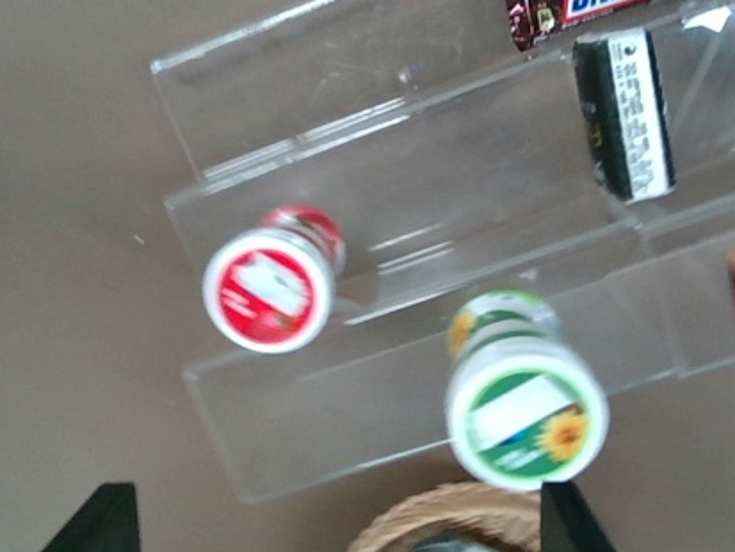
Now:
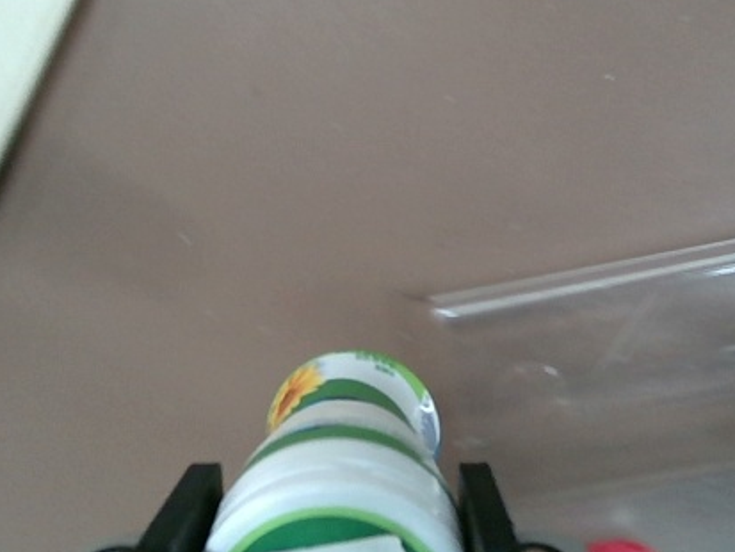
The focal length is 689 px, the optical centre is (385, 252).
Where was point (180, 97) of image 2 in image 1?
out of view
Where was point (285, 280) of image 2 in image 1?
[39, 66]
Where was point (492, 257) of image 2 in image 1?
[204, 13]
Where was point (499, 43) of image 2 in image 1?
out of view
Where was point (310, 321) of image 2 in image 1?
[68, 100]
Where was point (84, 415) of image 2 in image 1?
out of view
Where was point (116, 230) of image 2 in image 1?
out of view
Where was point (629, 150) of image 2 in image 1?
out of view
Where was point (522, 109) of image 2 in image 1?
out of view
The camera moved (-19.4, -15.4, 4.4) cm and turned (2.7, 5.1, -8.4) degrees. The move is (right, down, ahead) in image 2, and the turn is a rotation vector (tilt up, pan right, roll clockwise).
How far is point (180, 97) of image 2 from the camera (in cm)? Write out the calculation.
Match in image 1: out of view, so can't triangulate
Depth: about 37.4 cm
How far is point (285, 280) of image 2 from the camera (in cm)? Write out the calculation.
Match in image 1: (39, 66)
Lens distortion: small
Corrected for the turn = (39, 66) rotated by (-2.7, -5.1, 8.4) degrees = (-6, 38)
Parallax in x = -6 - 285 = -291 px
Pixels from centre = -6 - 385 = -391 px
Depth = (focal length * move right - pixels from centre * move ahead) / parallax = (689 * (-19.4) - (-391) * 4.4) / (-291) = (-13366.6 - (-1720.4)) / (-291) = -11646.2 / (-291) = 40.0 cm
